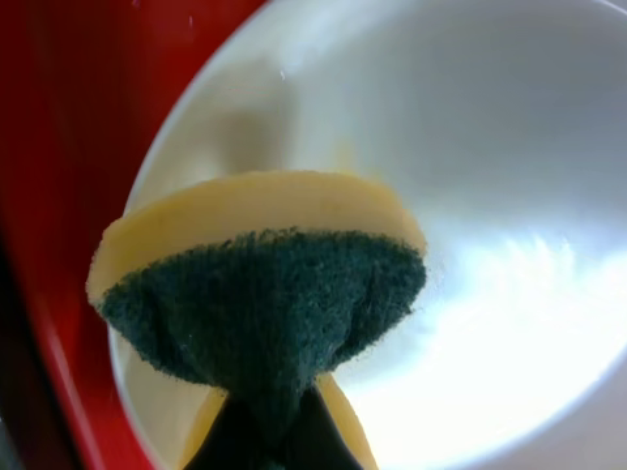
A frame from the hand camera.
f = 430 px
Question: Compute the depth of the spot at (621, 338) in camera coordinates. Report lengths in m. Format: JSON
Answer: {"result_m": 0.148}

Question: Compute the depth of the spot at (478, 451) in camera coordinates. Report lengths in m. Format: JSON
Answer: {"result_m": 0.155}

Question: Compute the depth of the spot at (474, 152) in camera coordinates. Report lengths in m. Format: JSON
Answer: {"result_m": 0.112}

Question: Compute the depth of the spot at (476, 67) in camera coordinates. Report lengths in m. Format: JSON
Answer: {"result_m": 0.104}

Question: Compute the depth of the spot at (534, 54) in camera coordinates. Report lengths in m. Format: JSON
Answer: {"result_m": 0.106}

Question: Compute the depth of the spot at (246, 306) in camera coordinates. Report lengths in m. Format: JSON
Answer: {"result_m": 0.069}

